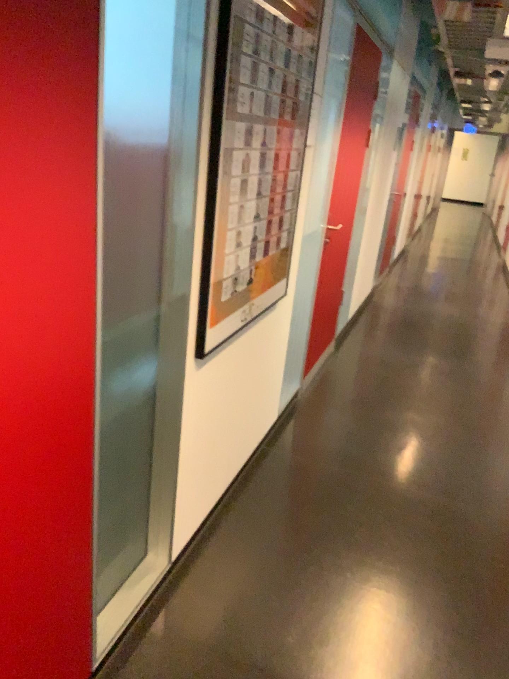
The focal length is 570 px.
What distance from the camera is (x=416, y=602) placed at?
2.05 metres

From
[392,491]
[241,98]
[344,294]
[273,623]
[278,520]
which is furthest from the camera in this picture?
[344,294]

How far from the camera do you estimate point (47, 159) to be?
0.99 metres

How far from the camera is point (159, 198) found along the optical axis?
1.59 meters

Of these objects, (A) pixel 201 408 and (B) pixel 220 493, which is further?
(B) pixel 220 493

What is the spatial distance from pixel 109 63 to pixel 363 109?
9.38 feet

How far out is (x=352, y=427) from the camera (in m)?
3.27

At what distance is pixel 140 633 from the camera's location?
1.80 meters

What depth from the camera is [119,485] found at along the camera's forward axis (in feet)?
5.94

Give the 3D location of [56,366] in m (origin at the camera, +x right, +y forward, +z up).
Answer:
(-0.39, 1.13, -0.07)

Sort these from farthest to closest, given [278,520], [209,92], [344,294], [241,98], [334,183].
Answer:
[344,294], [334,183], [278,520], [241,98], [209,92]

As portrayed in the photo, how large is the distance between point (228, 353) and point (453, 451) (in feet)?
5.47

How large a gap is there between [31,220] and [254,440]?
2.00 metres

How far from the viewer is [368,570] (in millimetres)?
2178

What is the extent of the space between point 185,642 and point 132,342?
968 millimetres

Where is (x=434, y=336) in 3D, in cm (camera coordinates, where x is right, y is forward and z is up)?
(158, 496, -4)

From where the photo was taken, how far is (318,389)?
3.75 metres

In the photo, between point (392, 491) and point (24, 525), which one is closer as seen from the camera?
point (24, 525)

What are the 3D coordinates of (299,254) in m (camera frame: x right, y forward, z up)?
(0.24, 2.90, 0.40)

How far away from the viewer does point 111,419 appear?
168cm

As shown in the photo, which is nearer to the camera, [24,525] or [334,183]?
[24,525]

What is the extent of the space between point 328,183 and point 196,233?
166 cm

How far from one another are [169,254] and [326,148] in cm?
150
